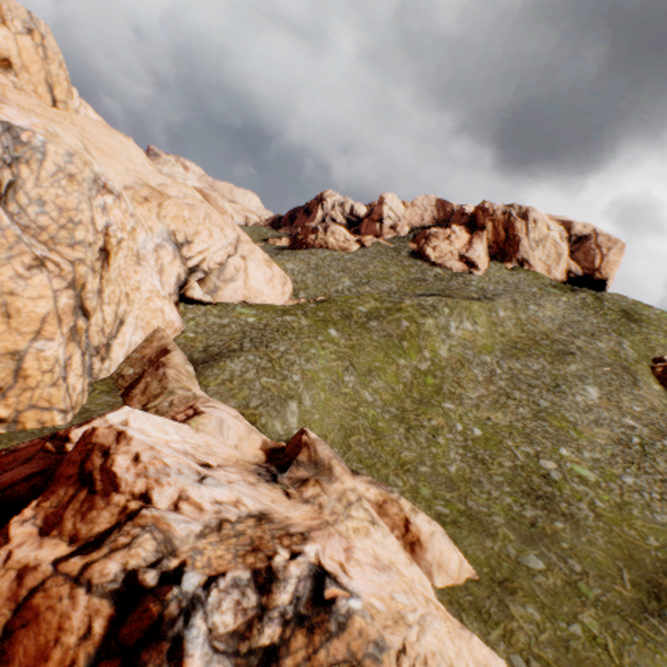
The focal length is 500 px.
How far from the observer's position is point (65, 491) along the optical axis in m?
16.1

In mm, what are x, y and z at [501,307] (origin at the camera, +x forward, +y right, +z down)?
(65982, 21668, -3193)

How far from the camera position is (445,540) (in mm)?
24566

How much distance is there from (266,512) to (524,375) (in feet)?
140

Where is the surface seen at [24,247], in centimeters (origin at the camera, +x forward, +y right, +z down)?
(2293, -1410, -385)

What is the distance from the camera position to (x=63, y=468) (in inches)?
673

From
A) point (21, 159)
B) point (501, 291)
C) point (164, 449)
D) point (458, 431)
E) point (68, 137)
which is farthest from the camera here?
point (501, 291)

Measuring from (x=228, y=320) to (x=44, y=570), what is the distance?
99.0ft

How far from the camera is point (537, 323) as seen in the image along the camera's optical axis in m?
68.0

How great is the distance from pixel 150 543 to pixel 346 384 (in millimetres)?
26119

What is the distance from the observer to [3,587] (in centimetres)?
1301

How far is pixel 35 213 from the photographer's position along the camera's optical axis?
24557mm

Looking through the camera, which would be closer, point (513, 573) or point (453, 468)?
point (513, 573)

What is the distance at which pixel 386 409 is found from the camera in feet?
128

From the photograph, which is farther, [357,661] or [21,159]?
[21,159]

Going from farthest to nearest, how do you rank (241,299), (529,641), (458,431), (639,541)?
(241,299), (458,431), (639,541), (529,641)

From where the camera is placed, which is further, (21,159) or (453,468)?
(453,468)

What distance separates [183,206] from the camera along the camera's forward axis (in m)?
41.0

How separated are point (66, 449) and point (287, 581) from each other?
12.2 metres

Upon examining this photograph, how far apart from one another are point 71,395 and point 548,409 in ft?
129

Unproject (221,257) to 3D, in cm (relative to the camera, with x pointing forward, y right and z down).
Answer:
(4469, -995, -662)

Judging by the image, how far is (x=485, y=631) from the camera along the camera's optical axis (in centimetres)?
2055

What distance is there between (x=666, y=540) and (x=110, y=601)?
3314 centimetres
